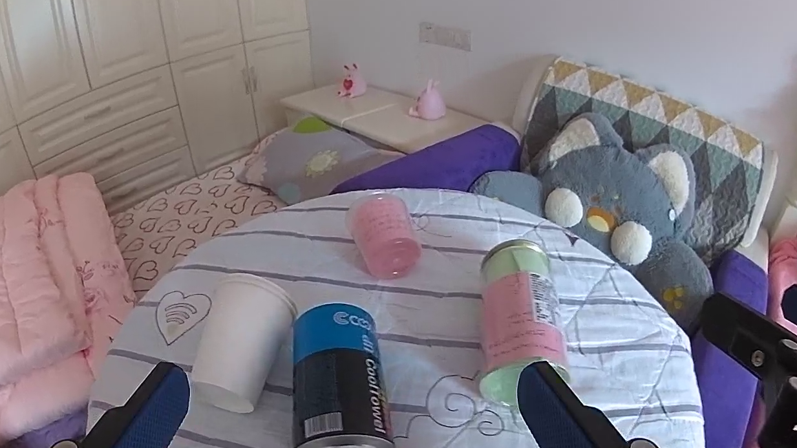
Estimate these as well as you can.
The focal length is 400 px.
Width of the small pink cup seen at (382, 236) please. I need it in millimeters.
~57 millimeters
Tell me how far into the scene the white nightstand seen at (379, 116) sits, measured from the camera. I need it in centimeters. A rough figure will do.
~144 centimeters
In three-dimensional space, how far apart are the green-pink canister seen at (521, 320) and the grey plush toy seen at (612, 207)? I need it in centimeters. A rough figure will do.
~65 centimeters
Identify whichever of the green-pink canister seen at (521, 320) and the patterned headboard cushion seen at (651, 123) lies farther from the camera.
the patterned headboard cushion
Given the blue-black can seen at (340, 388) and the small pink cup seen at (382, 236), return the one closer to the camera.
the blue-black can
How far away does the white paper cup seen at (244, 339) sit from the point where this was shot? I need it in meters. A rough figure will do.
~0.28 meters
